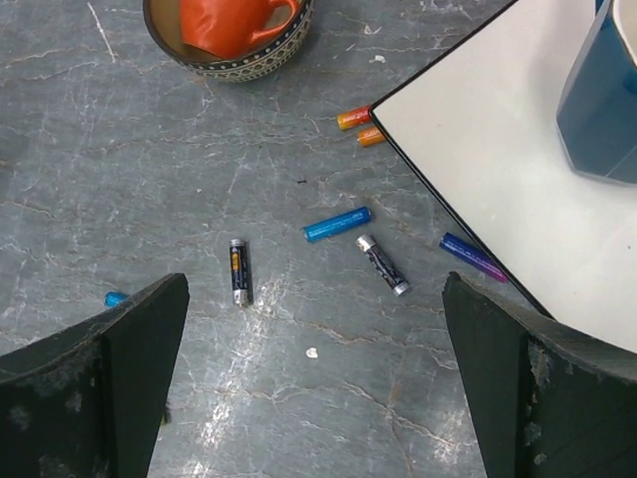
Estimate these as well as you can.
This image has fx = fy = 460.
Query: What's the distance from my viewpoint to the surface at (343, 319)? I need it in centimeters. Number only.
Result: 28.2
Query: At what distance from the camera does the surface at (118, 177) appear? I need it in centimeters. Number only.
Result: 33.5
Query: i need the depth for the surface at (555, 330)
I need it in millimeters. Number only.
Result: 96
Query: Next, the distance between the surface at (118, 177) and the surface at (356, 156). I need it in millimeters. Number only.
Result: 175
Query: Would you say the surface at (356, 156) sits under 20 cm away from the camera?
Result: No
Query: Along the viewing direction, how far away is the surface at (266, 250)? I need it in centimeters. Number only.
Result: 30.1
